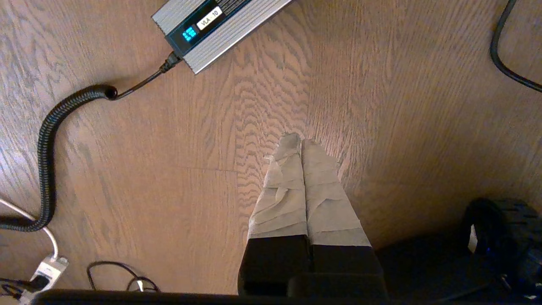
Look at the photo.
Is the camera closer to the white power strip at [46, 269] than to the spot at [22, 147]? Nope.
camera to the spot at [390, 164] distance pls
(in cm) Tell me briefly. Roughly 53.8 cm from the viewpoint.
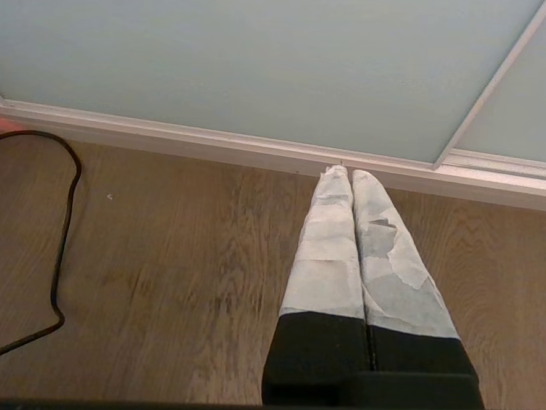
camera to the bottom rail at [260, 148] distance pls
(in cm) Tell me briefly. Roughly 76.9 cm from the viewpoint.
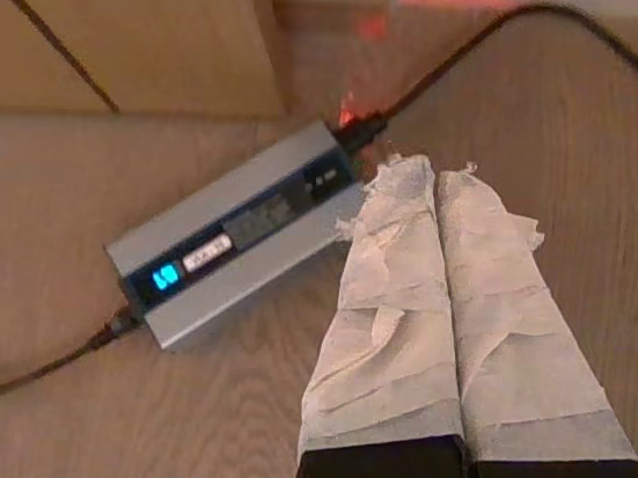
camera to the spot at [337, 43] distance pls
(in cm) Tell me briefly. Roughly 73.8 cm from the viewpoint.
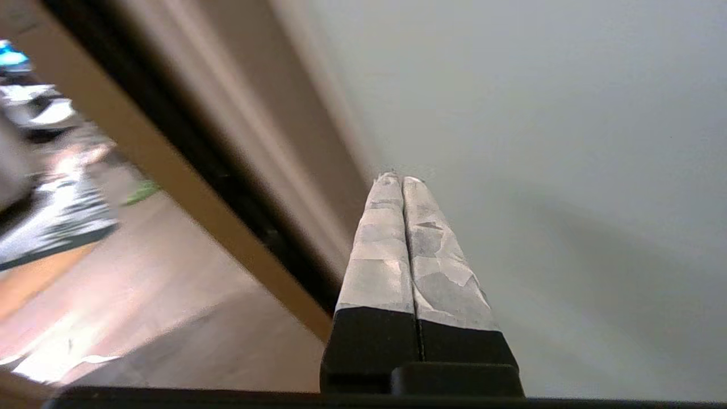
camera to the spot at [196, 317] distance pls
(in cm) Tell me briefly. Roughly 145.5 cm from the viewpoint.
